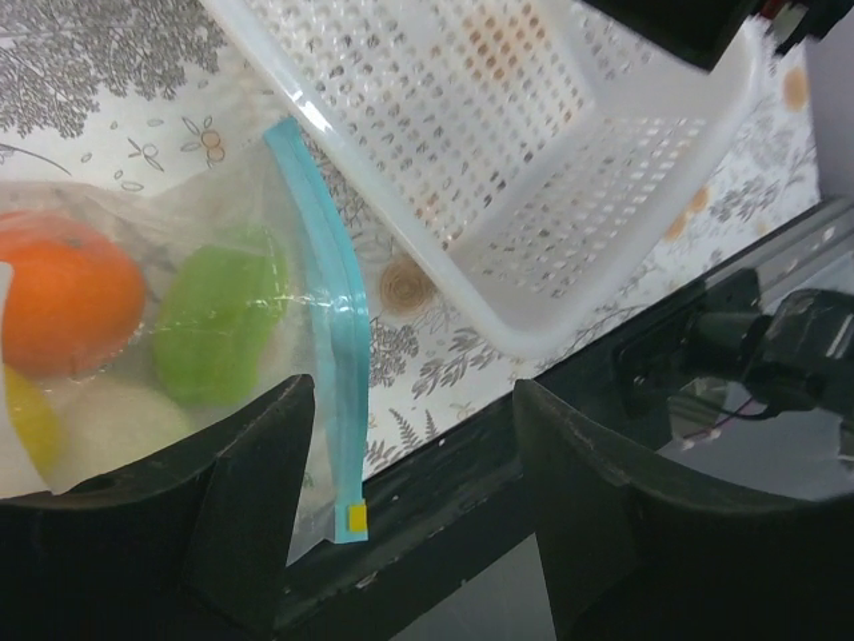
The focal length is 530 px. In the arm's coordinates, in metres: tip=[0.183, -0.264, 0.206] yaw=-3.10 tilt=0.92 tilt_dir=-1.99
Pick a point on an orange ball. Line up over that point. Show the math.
Orange ball: pixel (72, 314)
Where the gripper would land: (261, 333)
Gap right in the image ≈ -0.090 m
Gap up in the image ≈ 0.017 m
Image right, in the arm's axes = (cos(yaw), sin(yaw)) = (cos(-3.10), sin(-3.10)) = (-0.999, -0.042)
Image up, in the arm's axes = (-sin(yaw), cos(yaw)) = (0.042, -0.999)
Move = gap right · image right + gap up · image up = -0.090 · (-0.999, -0.042) + 0.017 · (0.042, -0.999) = (0.091, -0.013) m
New position = tip + move = (0.183, -0.264) + (0.091, -0.013) = (0.274, -0.277) m
Length of the move = √(0.091² + (-0.013)²) = 0.092 m
Lined up to begin with (within 0.02 m)? 0.092 ≥ 0.02, so no
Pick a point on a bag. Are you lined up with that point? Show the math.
Bag: pixel (155, 313)
Where the gripper would land: (261, 333)
Gap right in the image ≈ -0.057 m
Gap up in the image ≈ 0.014 m
Image right, in the arm's axes = (cos(yaw), sin(yaw)) = (cos(-3.10), sin(-3.10)) = (-0.999, -0.042)
Image up, in the arm's axes = (-sin(yaw), cos(yaw)) = (0.042, -0.999)
Move = gap right · image right + gap up · image up = -0.057 · (-0.999, -0.042) + 0.014 · (0.042, -0.999) = (0.058, -0.012) m
New position = tip + move = (0.183, -0.264) + (0.058, -0.012) = (0.241, -0.276) m
Length of the move = √(0.058² + (-0.012)²) = 0.059 m
Lined up (within 0.02 m)? 0.059 ≥ 0.02, so no
